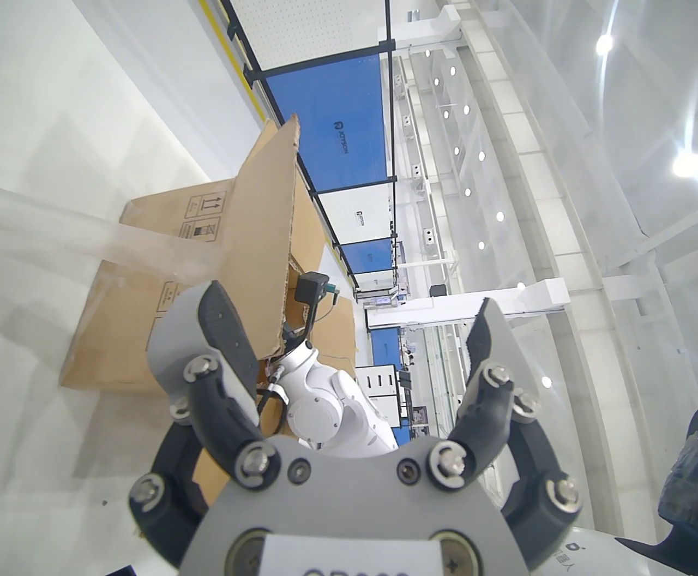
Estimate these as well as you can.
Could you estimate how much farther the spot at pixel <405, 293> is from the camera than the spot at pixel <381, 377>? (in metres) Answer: 3.1 meters
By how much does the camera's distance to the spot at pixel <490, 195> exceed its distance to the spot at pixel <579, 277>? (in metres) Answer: 1.4 meters
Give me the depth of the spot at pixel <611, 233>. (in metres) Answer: 3.8 meters
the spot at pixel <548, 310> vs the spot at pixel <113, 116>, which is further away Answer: the spot at pixel <548, 310>
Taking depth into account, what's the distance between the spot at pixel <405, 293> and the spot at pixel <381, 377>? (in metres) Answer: 3.4 meters
